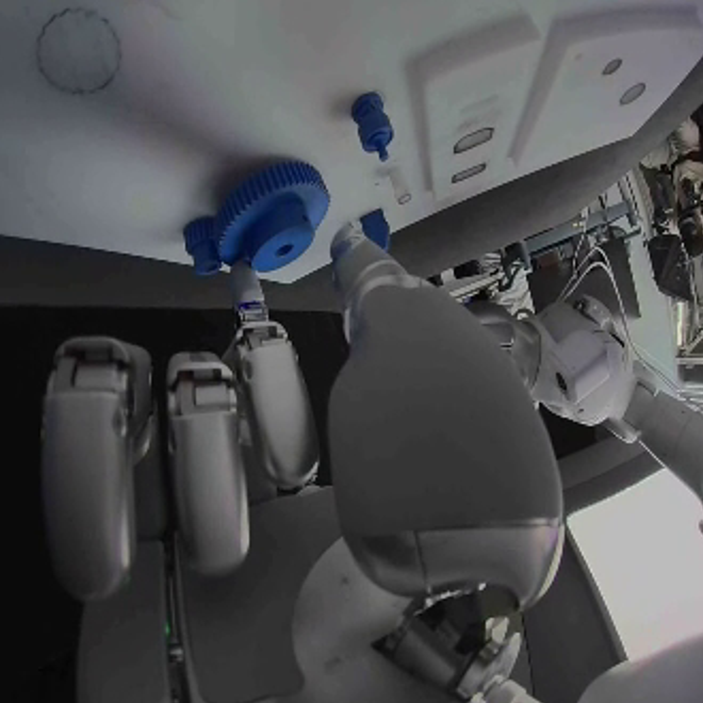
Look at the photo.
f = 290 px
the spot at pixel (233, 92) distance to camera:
74 mm
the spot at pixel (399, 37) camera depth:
74 mm
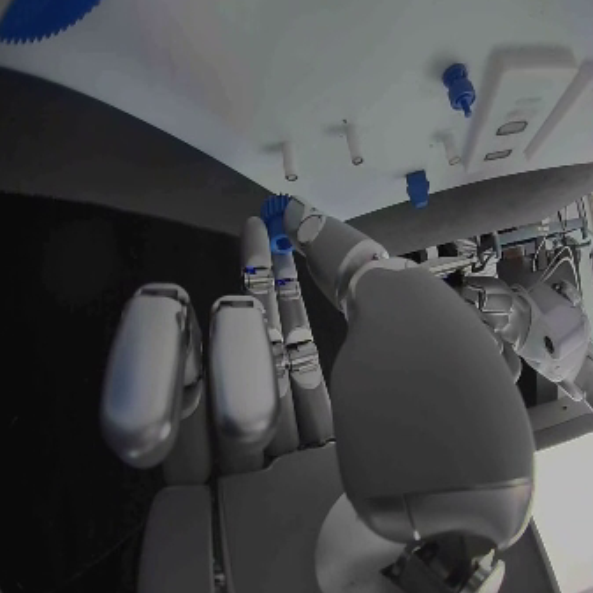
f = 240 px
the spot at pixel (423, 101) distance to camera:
107 mm
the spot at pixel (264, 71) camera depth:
88 mm
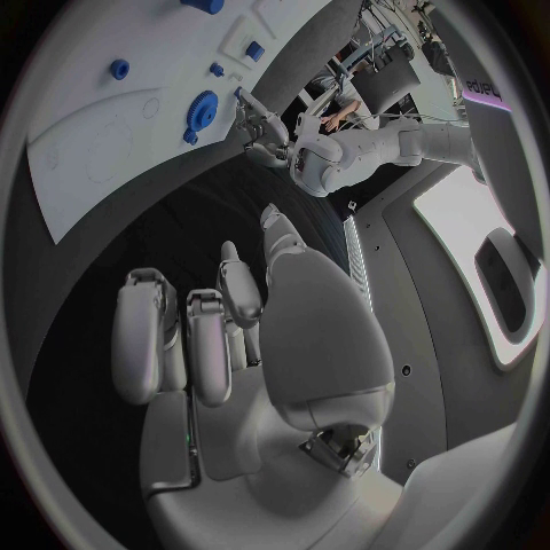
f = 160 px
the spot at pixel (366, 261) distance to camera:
2002 mm
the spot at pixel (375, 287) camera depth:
1678 mm
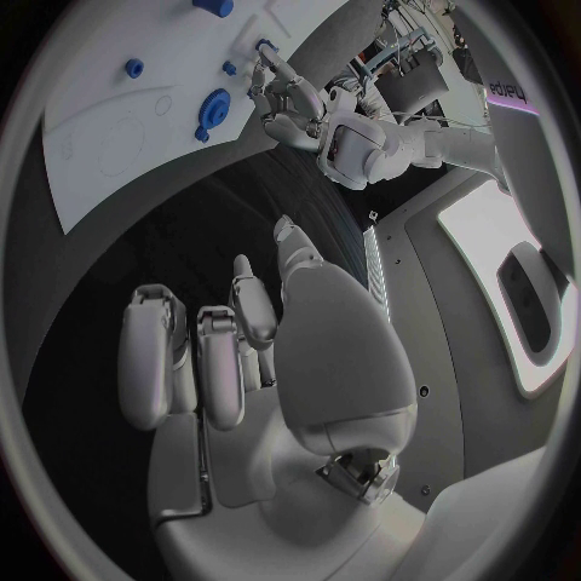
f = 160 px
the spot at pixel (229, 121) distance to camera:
257 mm
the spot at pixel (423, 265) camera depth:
1586 mm
